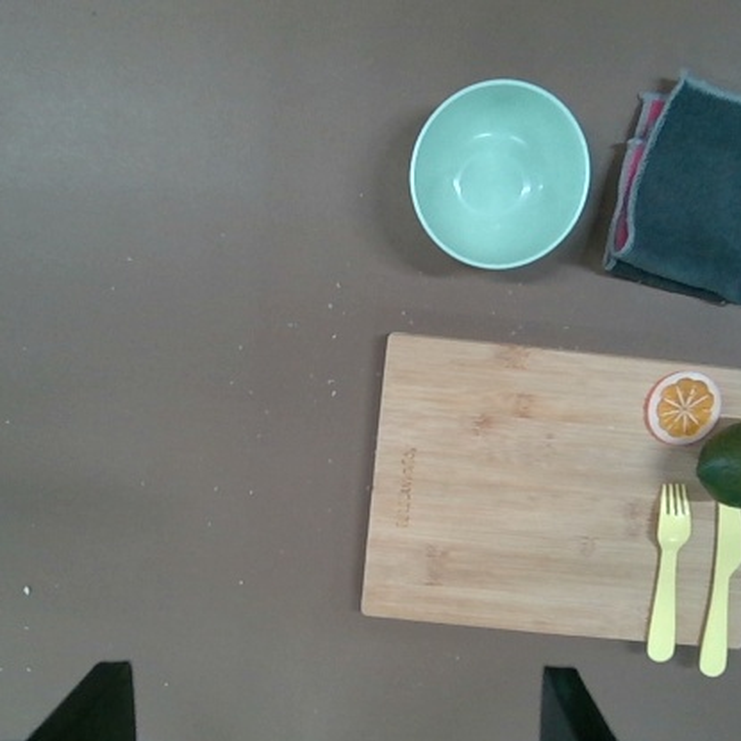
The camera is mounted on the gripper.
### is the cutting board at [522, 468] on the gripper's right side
yes

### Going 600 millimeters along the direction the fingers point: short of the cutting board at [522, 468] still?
no

